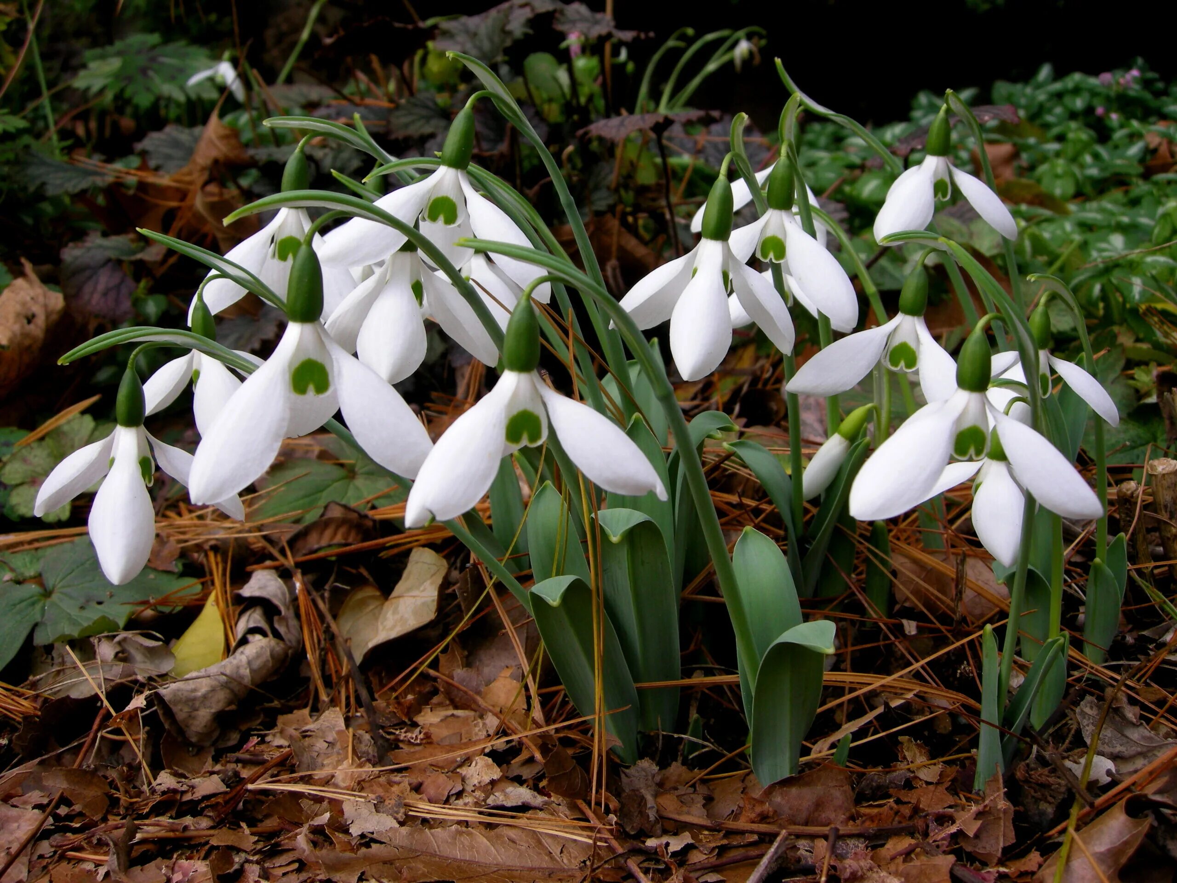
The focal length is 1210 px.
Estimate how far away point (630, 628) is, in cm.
24.5
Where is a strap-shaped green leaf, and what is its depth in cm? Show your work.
Location: (643, 608)
Edge pixels: (624, 509), (666, 730)
Size in pixels = sqrt((666 - 624)^2 + (730 - 509)^2) = 225 px
Actual size: about 4.4 cm
Depth = focal length * actual size / size in pixels = 1210 * 4.4 / 225 = 23.7 cm
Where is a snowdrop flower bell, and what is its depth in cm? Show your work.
Location: (520, 429)
Edge pixels: (421, 467), (612, 421)
Size in pixels = sqrt((612 - 421)^2 + (467 - 421)^2) = 196 px
Actual size: about 2.9 cm
Depth = focal length * actual size / size in pixels = 1210 * 2.9 / 196 = 17.9 cm
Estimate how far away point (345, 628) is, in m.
0.31
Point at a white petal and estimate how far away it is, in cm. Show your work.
Location: (245, 431)
Edge pixels: (202, 503), (297, 339)
Size in pixels = sqrt((297 - 202)^2 + (503 - 339)^2) = 190 px
Actual size: about 2.8 cm
Depth = focal length * actual size / size in pixels = 1210 * 2.8 / 190 = 17.8 cm
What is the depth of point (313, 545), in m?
0.33
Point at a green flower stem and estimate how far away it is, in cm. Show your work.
Location: (672, 419)
Edge pixels: (531, 250), (753, 684)
Size in pixels = sqrt((753 - 531)^2 + (684 - 250)^2) = 487 px
Actual size: about 7.7 cm
Depth = focal length * actual size / size in pixels = 1210 * 7.7 / 487 = 19.1 cm
